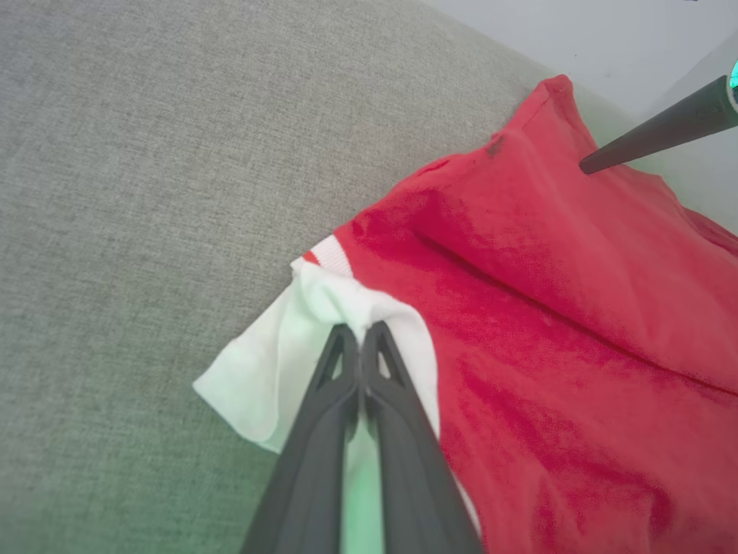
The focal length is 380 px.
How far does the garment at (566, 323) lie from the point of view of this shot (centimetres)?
16.4
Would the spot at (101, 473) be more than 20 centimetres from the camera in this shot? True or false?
false
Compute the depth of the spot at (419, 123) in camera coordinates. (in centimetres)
18.7
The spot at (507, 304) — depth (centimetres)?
15.7
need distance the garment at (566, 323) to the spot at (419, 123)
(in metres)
0.117
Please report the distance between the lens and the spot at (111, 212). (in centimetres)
12.0
